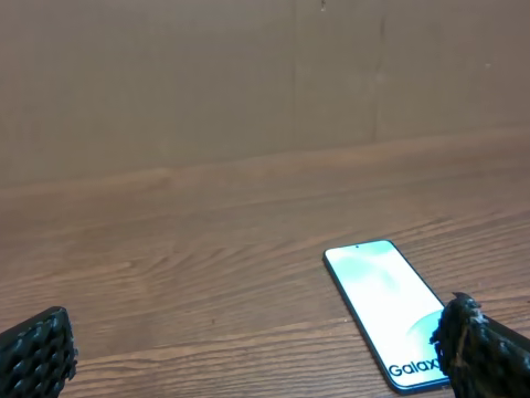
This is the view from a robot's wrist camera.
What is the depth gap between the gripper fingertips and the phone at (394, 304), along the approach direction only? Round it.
The approach depth from the fingertips to the phone at (394, 304) is about 16 cm.

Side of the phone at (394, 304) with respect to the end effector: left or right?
The phone at (394, 304) is positioned to the gripper's right.

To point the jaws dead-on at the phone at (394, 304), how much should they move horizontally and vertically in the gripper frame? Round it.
The alignment correction needed for the phone at (394, 304) in gripper coordinates is 13 cm right and 14 cm down.

